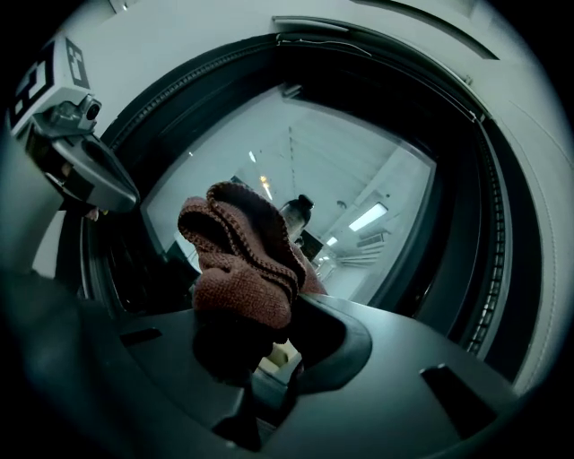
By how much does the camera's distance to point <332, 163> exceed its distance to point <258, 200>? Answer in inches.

81.4 in.

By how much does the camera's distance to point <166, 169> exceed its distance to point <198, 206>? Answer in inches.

10.4 in.

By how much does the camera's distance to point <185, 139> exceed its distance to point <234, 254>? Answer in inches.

9.9 in.

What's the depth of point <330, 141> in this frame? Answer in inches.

70.7 in.

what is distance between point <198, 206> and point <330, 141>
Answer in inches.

88.9 in.

